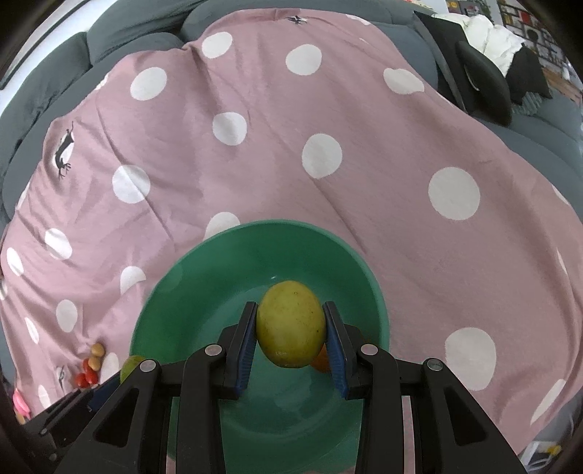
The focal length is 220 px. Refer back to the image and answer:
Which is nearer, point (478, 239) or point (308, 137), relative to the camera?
point (478, 239)

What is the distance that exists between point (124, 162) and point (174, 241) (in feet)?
0.54

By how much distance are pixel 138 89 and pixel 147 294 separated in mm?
328

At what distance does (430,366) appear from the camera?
6.2 centimetres

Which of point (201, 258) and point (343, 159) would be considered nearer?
point (201, 258)

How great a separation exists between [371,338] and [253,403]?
0.13 m

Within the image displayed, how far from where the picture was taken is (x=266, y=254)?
21.6cm

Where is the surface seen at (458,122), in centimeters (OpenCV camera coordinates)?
(21.8, -16.5, 19.5)

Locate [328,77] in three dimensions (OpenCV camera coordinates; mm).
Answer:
(60, -269, 273)

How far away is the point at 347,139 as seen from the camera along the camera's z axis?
281 mm

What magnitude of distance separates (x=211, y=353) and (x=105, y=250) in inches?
14.73

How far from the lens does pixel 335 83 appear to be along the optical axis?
0.27 metres

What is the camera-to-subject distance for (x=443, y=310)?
18.0cm

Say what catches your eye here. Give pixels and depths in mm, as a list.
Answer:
- yellow fruit (290, 323): 93 mm

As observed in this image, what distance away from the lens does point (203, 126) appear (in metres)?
0.31

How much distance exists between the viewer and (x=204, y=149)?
1.091 ft

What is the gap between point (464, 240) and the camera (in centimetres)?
19.5

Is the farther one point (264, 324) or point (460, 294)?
point (460, 294)
